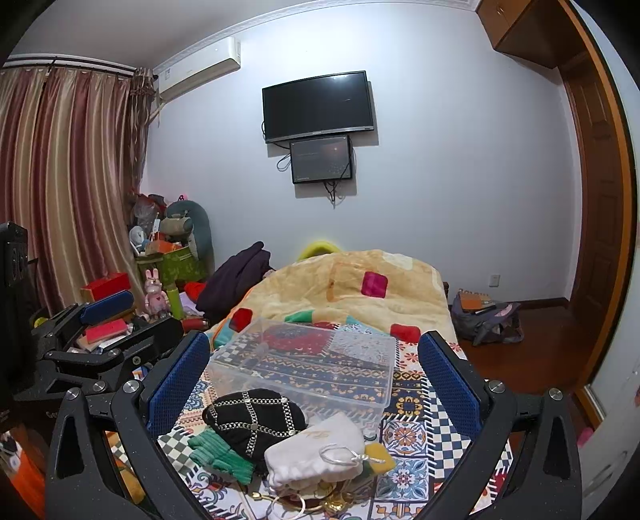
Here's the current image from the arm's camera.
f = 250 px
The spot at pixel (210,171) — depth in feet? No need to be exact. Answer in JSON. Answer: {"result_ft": 6}
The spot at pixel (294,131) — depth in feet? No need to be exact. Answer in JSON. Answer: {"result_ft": 5}
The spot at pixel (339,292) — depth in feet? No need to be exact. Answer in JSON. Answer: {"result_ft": 3}
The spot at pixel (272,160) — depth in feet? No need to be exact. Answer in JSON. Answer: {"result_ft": 5}
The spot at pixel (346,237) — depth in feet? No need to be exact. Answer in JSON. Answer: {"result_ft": 5}
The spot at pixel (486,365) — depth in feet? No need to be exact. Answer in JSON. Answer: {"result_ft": 3}
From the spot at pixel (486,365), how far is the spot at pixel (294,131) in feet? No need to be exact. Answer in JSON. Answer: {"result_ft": 6}
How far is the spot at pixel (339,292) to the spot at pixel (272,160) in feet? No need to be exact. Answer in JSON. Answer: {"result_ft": 4}
